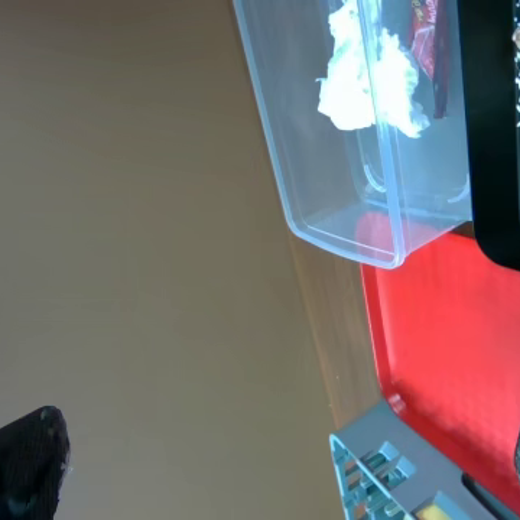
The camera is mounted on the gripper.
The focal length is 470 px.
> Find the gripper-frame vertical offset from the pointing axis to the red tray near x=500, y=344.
Down by 18.0 cm
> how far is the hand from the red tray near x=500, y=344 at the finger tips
Around 38.9 cm
